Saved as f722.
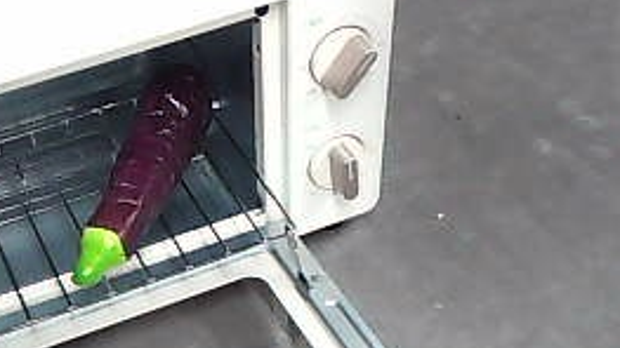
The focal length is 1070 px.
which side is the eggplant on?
left
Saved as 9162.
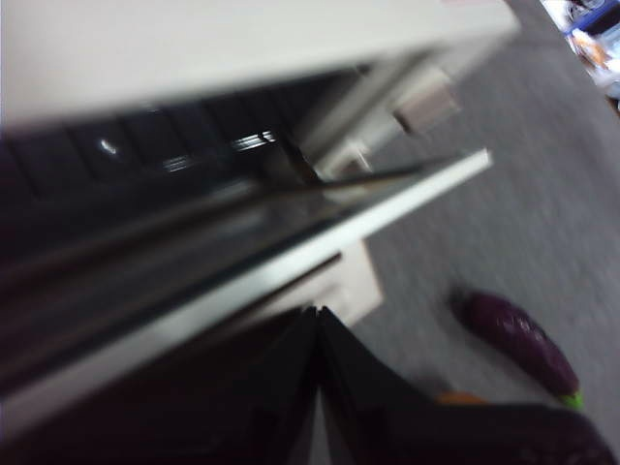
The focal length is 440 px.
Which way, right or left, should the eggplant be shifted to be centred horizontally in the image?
left
